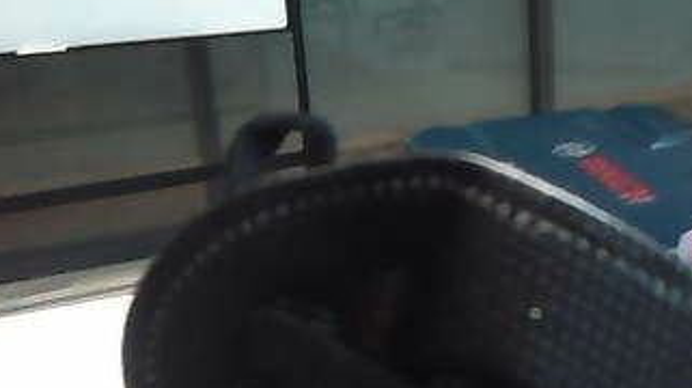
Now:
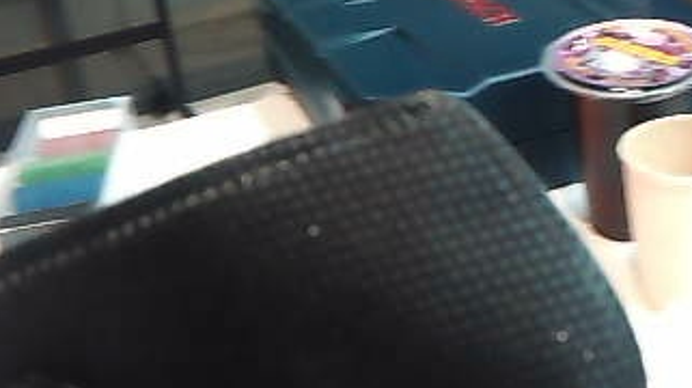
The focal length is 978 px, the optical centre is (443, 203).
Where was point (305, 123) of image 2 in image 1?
hidden
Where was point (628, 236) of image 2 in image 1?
out of view
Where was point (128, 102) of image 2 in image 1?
hidden
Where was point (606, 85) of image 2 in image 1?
out of view
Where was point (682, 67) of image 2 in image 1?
out of view
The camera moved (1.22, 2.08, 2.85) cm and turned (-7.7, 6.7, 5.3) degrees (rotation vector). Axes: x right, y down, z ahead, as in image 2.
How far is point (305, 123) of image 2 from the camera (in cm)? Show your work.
Match in image 1: hidden, so can't triangulate
Depth ≈ 78.6 cm
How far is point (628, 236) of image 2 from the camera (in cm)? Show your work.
Match in image 1: out of view, so can't triangulate
Depth ≈ 58.6 cm
